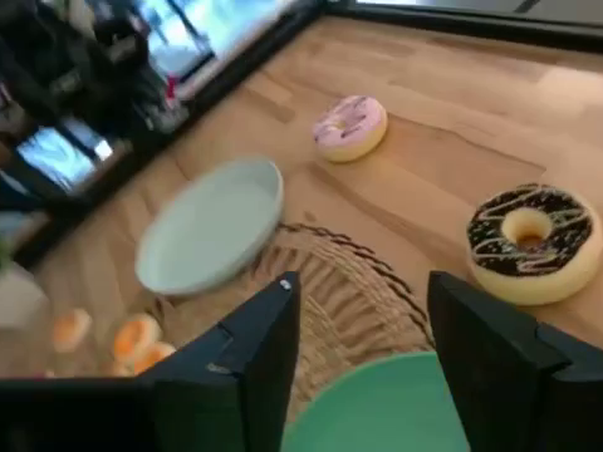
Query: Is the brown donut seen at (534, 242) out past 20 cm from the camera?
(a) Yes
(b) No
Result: a
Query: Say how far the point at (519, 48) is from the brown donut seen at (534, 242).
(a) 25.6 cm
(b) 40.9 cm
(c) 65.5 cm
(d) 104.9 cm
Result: a
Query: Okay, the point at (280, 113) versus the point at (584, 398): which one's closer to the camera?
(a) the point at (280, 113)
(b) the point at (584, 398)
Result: b
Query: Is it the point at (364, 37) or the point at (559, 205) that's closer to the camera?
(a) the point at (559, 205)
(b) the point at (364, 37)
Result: a
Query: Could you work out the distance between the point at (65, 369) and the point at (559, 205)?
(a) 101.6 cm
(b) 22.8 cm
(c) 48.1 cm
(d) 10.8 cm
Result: c
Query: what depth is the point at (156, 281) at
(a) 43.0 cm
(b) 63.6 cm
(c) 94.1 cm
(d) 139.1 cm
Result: a
